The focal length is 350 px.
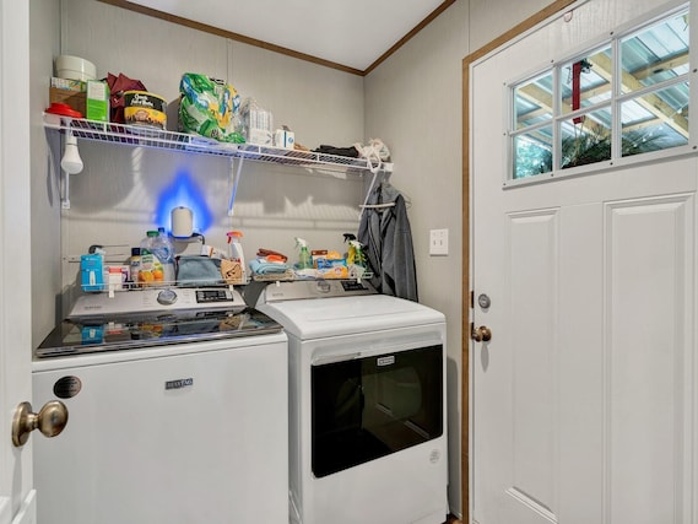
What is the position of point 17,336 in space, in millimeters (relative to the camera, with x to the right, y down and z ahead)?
(-578, 131, 629)

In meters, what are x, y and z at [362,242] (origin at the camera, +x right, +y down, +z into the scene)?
(0.09, -0.12, 2.25)

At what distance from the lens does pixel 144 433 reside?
1.15 meters

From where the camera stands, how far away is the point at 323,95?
2.30m

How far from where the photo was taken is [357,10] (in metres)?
1.80

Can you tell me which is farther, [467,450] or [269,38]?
[269,38]

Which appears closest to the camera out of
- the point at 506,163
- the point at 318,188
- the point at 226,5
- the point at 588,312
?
the point at 588,312

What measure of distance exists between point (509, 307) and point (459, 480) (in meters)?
0.90

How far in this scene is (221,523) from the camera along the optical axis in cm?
127

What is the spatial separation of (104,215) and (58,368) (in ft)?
3.04

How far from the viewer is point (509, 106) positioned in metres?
1.47

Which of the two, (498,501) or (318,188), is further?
(318,188)

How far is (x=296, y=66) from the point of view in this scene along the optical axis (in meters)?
2.20

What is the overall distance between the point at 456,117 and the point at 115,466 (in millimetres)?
1938

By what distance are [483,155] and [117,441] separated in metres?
1.74

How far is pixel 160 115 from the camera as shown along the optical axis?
1.59 meters

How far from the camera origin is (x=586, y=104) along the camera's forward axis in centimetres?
124

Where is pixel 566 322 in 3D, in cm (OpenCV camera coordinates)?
(79, 22, 127)

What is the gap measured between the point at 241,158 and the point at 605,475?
6.66 ft

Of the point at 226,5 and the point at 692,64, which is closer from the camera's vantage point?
the point at 692,64

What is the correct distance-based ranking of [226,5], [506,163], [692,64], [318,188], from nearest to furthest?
1. [692,64]
2. [506,163]
3. [226,5]
4. [318,188]

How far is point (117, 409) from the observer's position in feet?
3.67

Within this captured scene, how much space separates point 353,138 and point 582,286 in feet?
5.67
